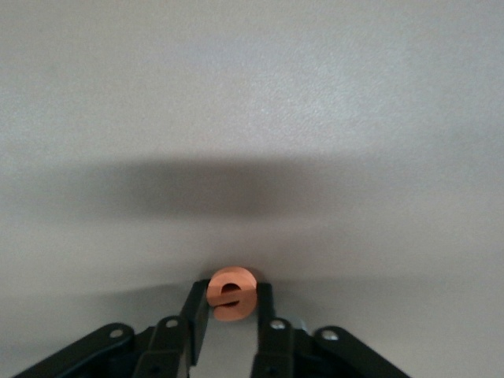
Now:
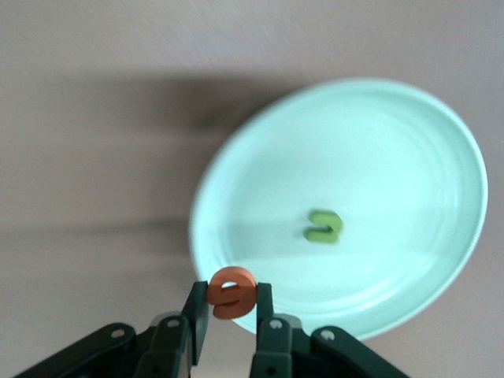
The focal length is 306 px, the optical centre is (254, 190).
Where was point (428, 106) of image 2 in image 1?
out of view
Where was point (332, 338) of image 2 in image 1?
on the gripper
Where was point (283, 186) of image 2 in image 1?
out of view
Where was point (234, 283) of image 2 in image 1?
moved
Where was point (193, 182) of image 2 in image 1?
out of view
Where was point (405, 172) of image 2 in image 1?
out of view
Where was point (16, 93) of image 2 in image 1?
out of view
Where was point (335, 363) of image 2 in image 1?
on the gripper
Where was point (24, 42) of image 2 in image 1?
out of view
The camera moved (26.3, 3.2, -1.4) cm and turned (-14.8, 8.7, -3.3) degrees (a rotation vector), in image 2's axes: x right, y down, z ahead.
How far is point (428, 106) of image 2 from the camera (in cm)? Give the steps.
In image 1: out of view, so can't triangulate
Depth by eye ≈ 17.5 cm
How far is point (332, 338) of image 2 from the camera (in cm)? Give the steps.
In image 1: it moves with the camera, so can't triangulate
Depth by eye ≈ 10.6 cm
